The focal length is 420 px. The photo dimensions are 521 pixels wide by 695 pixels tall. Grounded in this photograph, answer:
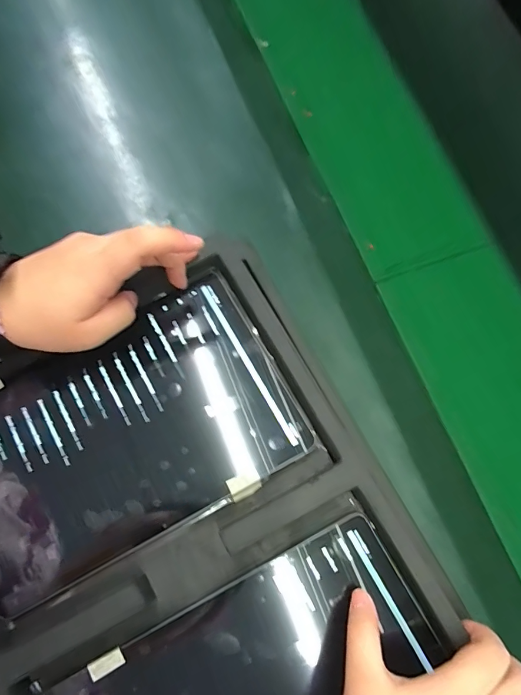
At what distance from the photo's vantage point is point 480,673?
0.217 meters

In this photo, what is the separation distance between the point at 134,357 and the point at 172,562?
159mm

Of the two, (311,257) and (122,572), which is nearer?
(122,572)

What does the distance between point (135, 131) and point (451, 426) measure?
0.458m

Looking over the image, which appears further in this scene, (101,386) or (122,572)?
(101,386)

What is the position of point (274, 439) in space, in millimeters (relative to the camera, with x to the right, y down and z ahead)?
(9, 72, 304)

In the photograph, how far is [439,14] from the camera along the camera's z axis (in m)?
0.769

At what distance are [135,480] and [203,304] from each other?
148 millimetres

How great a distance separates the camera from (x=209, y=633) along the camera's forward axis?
25.9 cm

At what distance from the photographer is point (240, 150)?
0.452m

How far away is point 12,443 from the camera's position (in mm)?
301

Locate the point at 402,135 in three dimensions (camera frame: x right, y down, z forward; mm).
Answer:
(279, -406, 931)

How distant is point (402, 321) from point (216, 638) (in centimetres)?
33.4

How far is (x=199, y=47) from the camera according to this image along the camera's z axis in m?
0.503

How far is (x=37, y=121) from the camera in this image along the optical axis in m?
0.579

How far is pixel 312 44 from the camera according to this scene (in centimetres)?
91.1

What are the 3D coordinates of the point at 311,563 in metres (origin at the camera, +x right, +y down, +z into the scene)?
(0.035, 0.155, 0.276)

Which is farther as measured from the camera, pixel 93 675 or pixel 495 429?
pixel 495 429

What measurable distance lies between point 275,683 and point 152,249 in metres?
0.335

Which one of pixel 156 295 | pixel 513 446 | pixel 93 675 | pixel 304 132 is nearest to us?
pixel 93 675

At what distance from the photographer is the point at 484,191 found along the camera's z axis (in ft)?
2.744

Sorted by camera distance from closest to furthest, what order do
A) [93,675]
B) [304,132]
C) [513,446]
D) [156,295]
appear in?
[93,675] < [156,295] < [513,446] < [304,132]

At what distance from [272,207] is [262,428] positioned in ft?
0.762
